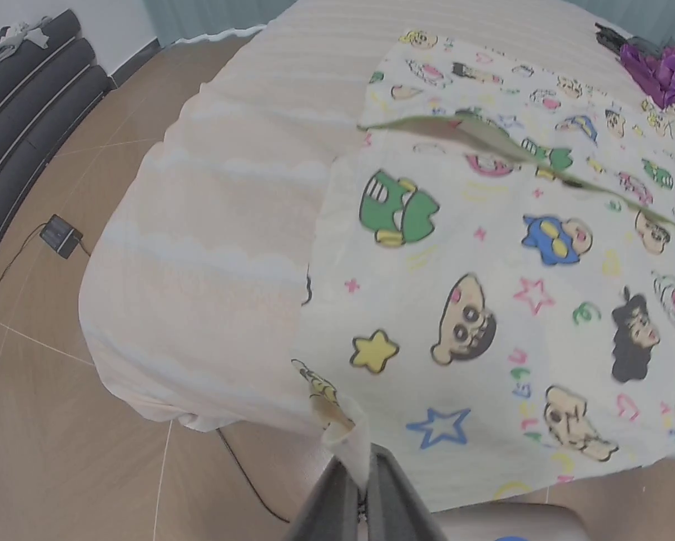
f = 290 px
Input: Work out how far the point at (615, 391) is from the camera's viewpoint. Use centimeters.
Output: 11.3 cm
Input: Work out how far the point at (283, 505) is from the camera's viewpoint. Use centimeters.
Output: 42.3 cm
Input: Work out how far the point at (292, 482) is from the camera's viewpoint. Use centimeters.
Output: 44.5 cm
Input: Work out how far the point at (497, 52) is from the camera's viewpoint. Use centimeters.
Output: 30.4 cm
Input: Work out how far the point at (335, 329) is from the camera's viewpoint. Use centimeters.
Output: 13.6 cm
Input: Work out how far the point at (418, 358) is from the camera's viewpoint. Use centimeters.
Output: 12.9 cm
